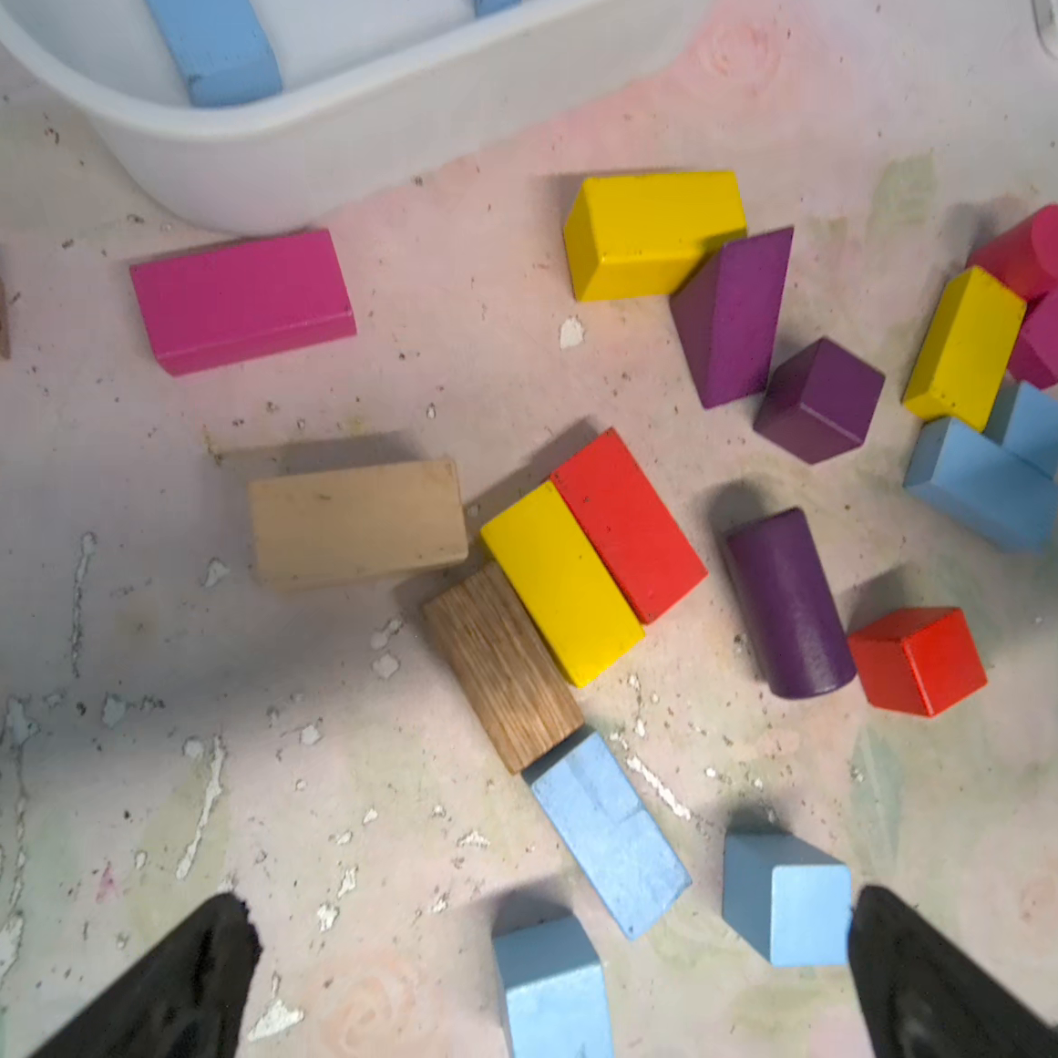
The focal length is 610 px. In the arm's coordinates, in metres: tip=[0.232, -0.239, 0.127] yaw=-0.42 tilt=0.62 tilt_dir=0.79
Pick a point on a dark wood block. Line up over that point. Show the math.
Dark wood block: pixel (502, 669)
Spot straight below the gripper: (463, 748)
Offset right in the image ≈ 0.010 m
Offset up in the image ≈ 0.025 m
Image right, in the arm's axes = (cos(yaw), sin(yaw)) = (cos(-0.42), sin(-0.42)) = (0.913, -0.408)
Image up, in the arm's axes = (-sin(yaw), cos(yaw)) = (0.408, 0.913)
Move = offset right × image right + offset up × image up = 0.010 × (0.913, -0.408) + 0.025 × (0.408, 0.913) = (0.019, 0.019) m
Target = tip + move = (0.232, -0.239) + (0.019, 0.019) = (0.251, -0.220) m
Length of the move = √(0.019² + 0.019²) = 0.027 m
Lined up before the move (within 0.02 m)? 0.027 ≥ 0.02, so no
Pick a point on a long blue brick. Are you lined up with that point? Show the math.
Long blue brick: pixel (609, 833)
Spot straight below the gripper: (463, 748)
Offset right in the image ≈ 0.045 m
Offset up in the image ≈ -0.025 m
Image right, in the arm's axes = (cos(yaw), sin(yaw)) = (cos(-0.42), sin(-0.42)) = (0.913, -0.408)
Image up, in the arm's axes = (-sin(yaw), cos(yaw)) = (0.408, 0.913)
Move = offset right × image right + offset up × image up = 0.045 × (0.913, -0.408) + (-0.025) × (0.408, 0.913) = (0.031, -0.041) m
Target = tip + move = (0.232, -0.239) + (0.031, -0.041) = (0.263, -0.280) m
Length of the move = √(0.031² + (-0.041)²) = 0.051 m
Lined up (within 0.02 m)? 0.051 ≥ 0.02, so no
